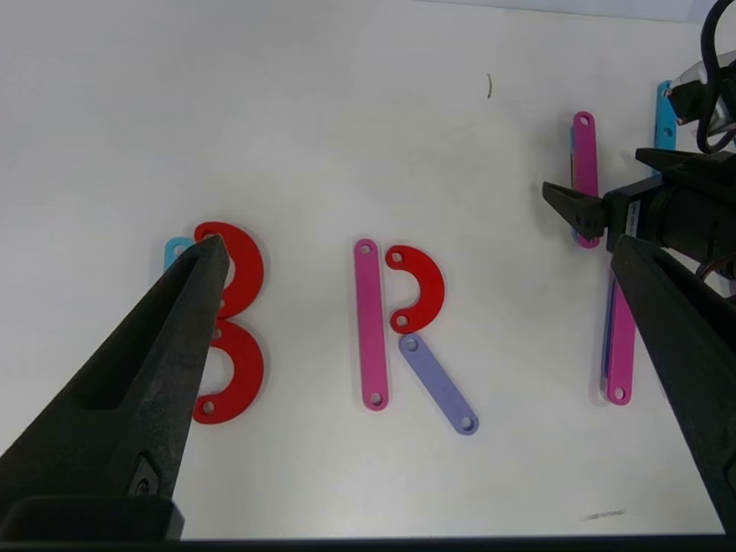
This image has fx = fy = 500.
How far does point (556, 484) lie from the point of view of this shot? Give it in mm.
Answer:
368 mm
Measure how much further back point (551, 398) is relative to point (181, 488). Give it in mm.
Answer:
52 mm
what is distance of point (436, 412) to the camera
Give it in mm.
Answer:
368 mm
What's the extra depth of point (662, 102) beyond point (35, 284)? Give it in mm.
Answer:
123 mm
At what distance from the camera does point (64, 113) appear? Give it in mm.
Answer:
383 mm
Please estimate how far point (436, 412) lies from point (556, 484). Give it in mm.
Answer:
107 mm
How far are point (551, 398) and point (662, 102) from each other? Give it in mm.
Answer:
317 mm
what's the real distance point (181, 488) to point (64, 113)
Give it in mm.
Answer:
291 mm
